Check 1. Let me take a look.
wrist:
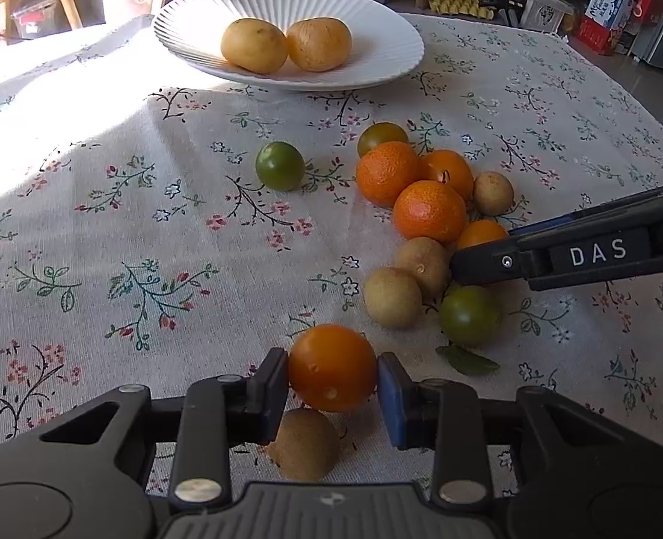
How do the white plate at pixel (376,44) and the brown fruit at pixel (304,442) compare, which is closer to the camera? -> brown fruit
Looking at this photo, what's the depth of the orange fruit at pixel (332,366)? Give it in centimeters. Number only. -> 14.1
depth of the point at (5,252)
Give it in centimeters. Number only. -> 18.1
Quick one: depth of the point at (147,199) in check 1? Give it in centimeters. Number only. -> 22.2
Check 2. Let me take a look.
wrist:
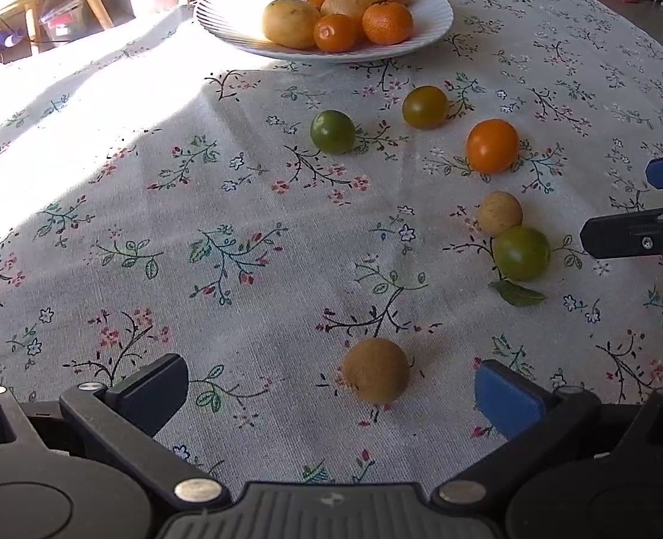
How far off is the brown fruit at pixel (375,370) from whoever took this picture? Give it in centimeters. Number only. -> 16.8
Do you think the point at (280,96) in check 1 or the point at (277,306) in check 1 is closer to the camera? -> point at (277,306) in check 1
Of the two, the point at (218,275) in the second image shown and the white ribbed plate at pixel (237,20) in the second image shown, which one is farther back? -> white ribbed plate at pixel (237,20) in the second image shown
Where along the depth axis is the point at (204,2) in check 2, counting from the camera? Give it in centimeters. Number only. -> 31.5
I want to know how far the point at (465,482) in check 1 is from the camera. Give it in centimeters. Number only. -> 6.3
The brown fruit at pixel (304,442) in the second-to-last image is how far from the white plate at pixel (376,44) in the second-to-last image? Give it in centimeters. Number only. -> 30.7
